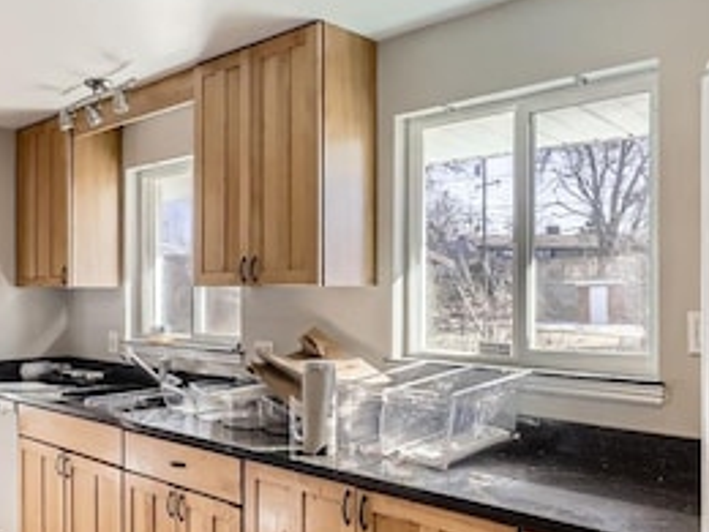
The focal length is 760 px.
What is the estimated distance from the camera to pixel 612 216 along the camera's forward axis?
2.39m

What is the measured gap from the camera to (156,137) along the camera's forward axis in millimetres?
3771

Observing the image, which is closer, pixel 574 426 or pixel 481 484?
pixel 481 484

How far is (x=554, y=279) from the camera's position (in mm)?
2496

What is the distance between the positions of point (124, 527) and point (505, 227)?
1.76 metres

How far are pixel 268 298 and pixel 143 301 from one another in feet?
3.37

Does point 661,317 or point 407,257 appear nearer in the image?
point 661,317

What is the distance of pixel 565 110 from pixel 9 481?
2903 millimetres

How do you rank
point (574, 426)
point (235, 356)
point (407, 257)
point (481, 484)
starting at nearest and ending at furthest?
point (481, 484), point (574, 426), point (407, 257), point (235, 356)

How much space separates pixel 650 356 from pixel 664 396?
0.13 m

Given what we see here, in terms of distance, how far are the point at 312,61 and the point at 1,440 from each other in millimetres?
2363

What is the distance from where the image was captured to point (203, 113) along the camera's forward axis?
3.08 metres

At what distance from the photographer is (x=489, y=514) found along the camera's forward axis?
5.87 ft

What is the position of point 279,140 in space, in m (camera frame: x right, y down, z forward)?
(-0.29, -0.45, 2.79)

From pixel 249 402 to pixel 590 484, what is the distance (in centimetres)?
129

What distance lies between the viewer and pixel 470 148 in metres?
2.72

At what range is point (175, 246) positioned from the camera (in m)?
3.79

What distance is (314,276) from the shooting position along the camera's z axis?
2.63 m

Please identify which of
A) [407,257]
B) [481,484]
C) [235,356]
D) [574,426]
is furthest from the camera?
[235,356]

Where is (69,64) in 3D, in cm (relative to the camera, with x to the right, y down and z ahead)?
(-117, -81, 300)

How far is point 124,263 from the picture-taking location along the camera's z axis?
389 cm

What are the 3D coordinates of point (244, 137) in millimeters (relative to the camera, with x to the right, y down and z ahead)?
(-442, -482, 2919)

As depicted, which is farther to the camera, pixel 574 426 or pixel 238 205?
pixel 238 205
